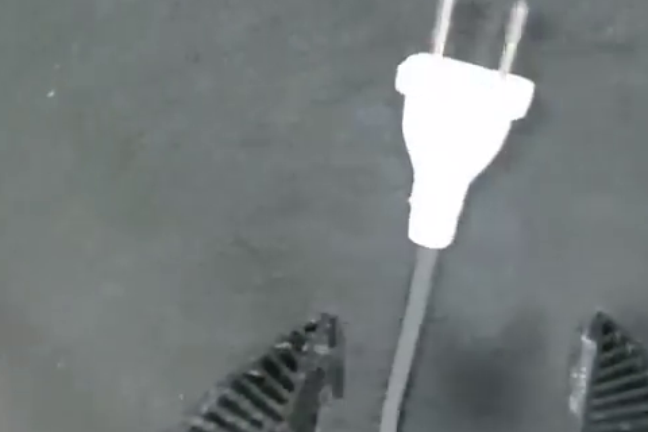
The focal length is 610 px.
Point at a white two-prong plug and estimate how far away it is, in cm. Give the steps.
Pixel: (461, 107)
Opposite edges: (396, 79), (503, 141)
Size in pixels = sqrt((503 - 396)^2 + (141 - 79)^2) = 124 px
Real size ≈ 2.6 cm
Depth = focal length * real size / size in pixels = 610 * 2.6 / 124 = 12.8 cm
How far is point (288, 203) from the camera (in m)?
0.14
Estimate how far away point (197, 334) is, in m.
0.17
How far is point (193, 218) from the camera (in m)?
0.15
